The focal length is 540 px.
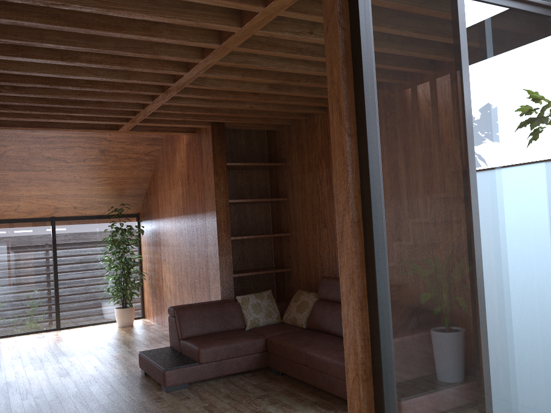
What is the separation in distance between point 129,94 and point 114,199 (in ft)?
11.8

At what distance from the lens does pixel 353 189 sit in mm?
2053

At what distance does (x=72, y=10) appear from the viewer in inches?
106

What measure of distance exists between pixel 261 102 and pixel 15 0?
2377mm

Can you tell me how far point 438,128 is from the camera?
5.71 ft

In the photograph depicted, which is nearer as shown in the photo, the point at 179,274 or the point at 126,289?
the point at 179,274

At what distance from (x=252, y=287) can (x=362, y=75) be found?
4.21m

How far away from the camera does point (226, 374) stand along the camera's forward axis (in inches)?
173

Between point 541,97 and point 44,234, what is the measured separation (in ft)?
23.4

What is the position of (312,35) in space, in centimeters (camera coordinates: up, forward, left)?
(97, 303, -21)

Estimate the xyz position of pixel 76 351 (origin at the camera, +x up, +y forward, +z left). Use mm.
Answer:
(-1598, 5900, 2187)

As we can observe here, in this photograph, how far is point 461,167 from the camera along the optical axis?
166cm

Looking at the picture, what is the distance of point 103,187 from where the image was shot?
722cm

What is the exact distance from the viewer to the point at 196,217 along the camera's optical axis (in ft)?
19.2

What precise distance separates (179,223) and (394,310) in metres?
4.69

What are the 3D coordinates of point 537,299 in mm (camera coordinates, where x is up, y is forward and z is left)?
(-255, 1444, -714)

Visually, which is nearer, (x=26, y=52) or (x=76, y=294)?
(x=26, y=52)

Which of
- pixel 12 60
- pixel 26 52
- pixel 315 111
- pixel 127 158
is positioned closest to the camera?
pixel 26 52

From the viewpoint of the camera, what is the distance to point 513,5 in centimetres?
148

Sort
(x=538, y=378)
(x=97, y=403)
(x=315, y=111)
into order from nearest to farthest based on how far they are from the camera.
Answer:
(x=538, y=378) < (x=97, y=403) < (x=315, y=111)

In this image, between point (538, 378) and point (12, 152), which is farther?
point (12, 152)

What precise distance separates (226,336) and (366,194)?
9.72 ft

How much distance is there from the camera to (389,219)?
1.97 metres
